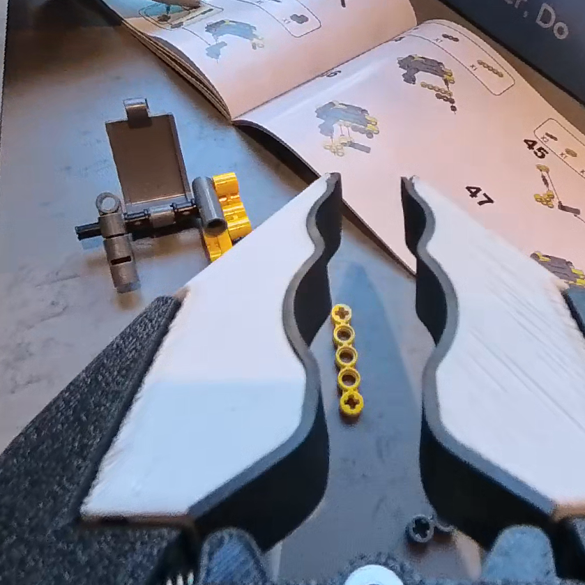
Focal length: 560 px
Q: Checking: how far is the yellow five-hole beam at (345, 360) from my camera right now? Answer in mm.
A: 194 millimetres.
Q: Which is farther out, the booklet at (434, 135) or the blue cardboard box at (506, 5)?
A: The blue cardboard box.
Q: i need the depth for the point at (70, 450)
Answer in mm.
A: 76 millimetres.
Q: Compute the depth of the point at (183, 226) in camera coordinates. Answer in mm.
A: 220 millimetres.
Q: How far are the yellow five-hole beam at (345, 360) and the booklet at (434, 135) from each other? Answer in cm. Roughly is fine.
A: 11 centimetres.
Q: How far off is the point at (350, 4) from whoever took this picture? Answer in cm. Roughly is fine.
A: 27 centimetres.
